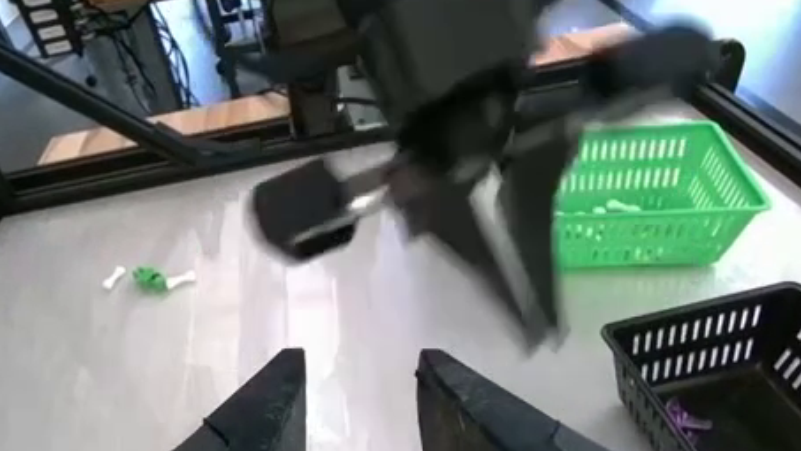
[request] If an object at the centre and the green basket at pixel 667,170 were listed from left to right, would the green basket at pixel 667,170 be listed after or before the centre object? Answer in JSON.
[reply] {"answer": "after"}
[request] Relative to the green basket at pixel 667,170, is the camera's pointing error a leftward one? Answer in JSON.
[reply] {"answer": "yes"}
[request] Which half of a non-mirrored copy of this photo contains the part of the black basket at pixel 750,365, left or right? Answer in JSON.
[reply] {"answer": "right"}
